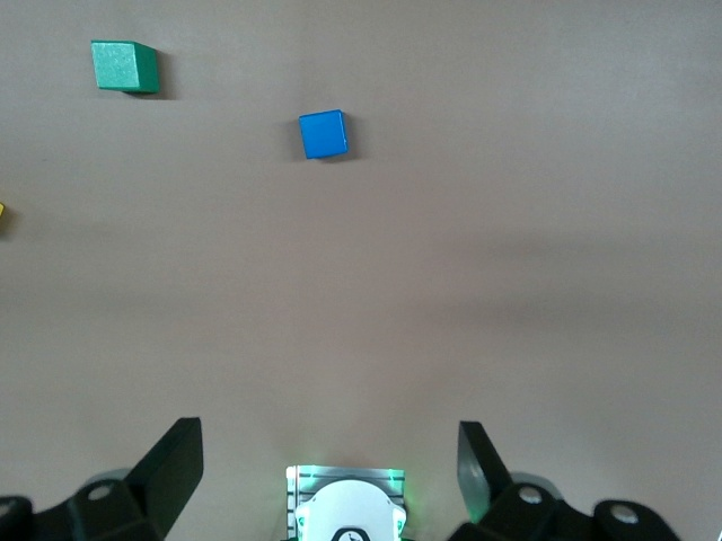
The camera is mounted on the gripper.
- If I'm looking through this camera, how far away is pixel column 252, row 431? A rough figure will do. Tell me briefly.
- The z-distance from the camera to pixel column 252, row 431 is 0.70 meters.
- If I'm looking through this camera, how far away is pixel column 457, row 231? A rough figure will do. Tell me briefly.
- The z-distance from the camera to pixel column 457, row 231 is 0.59 meters.
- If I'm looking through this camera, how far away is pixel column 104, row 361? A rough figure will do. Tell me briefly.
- The z-distance from the camera to pixel column 104, row 361 is 0.66 meters.
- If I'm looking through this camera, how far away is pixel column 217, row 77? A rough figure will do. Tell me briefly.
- The z-distance from the camera to pixel column 217, row 77 is 0.53 meters.
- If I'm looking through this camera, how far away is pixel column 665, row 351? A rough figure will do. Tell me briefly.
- The z-distance from the camera to pixel column 665, row 351 is 0.65 meters.
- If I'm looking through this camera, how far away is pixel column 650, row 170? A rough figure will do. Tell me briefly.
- The z-distance from the camera to pixel column 650, row 170 is 0.57 meters.
